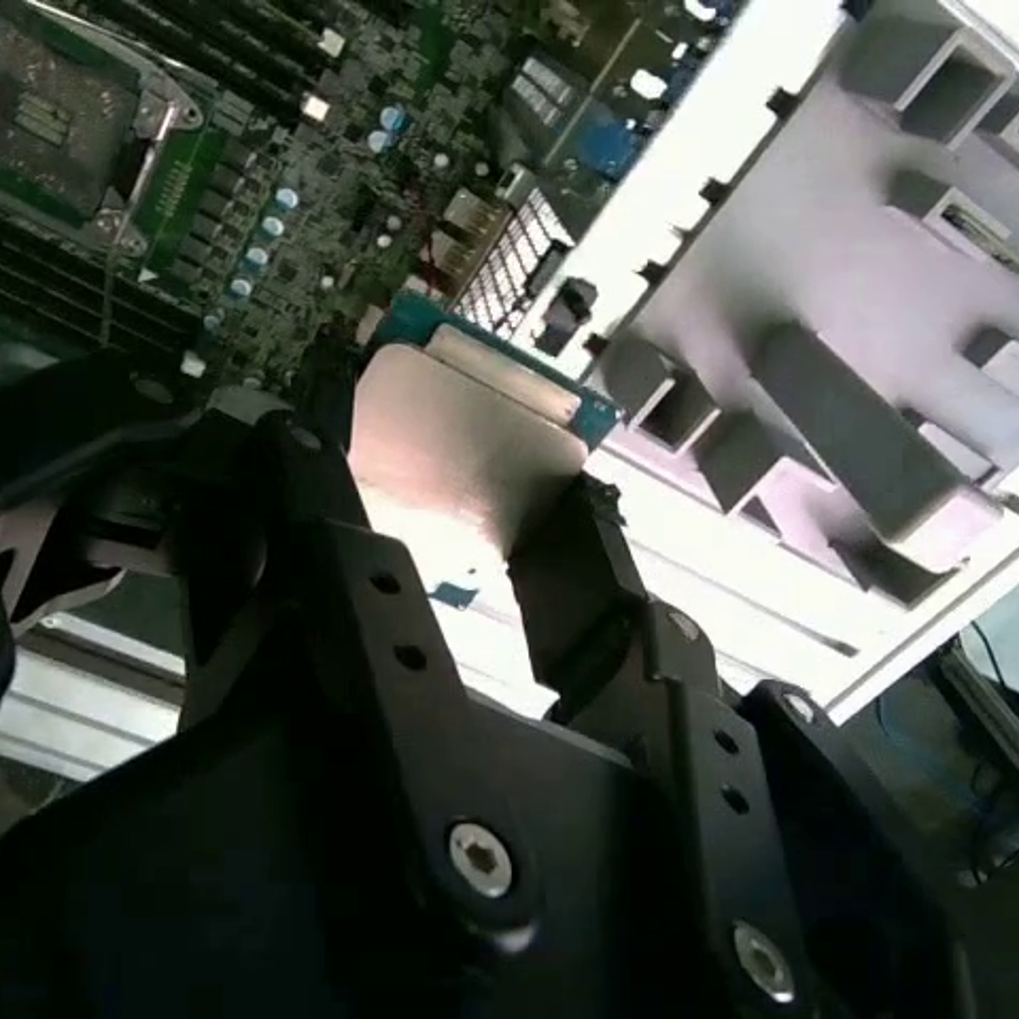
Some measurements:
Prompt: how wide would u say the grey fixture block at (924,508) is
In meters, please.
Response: Roughly 0.031m.

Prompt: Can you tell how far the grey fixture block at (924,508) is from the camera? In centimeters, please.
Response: Roughly 26.4cm.

